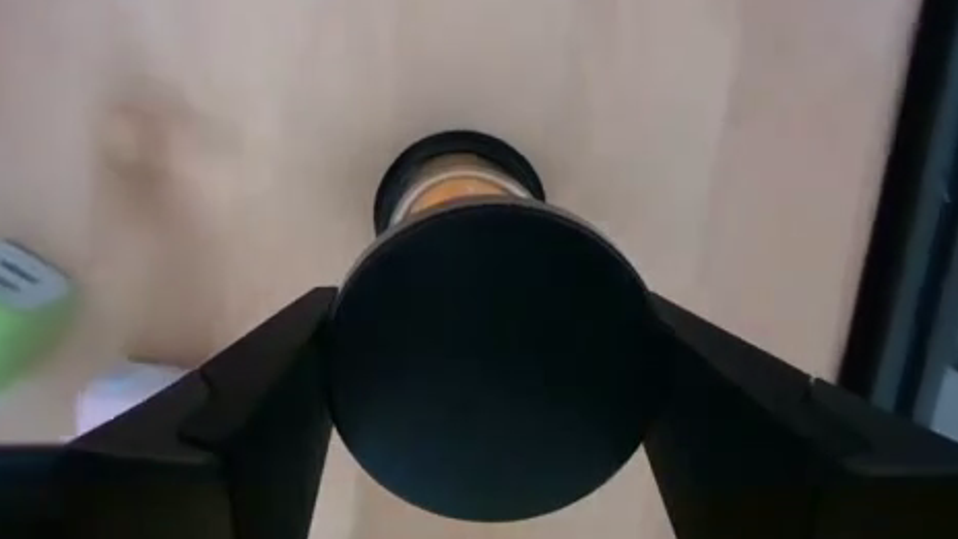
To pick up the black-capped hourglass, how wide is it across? 1.8 inches
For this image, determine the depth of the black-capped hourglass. 3.6 inches
